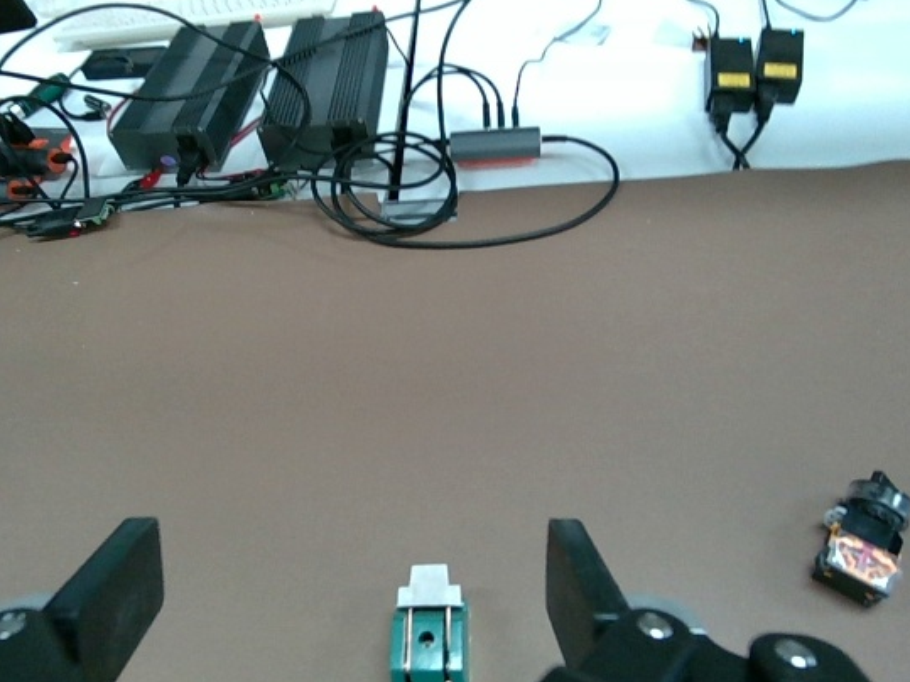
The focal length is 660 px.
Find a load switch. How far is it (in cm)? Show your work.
Location: (427, 647)
Edges: (390, 638), (468, 638)
Apparent span = 468 − 390 = 78 px
Real span ≈ 4.3 cm
Distance = focal length × real span ÷ apparent span = 660 × 4.3 ÷ 78 = 36.4 cm
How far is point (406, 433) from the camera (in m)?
0.500
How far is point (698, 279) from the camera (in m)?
0.552
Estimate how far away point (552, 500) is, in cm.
45.0
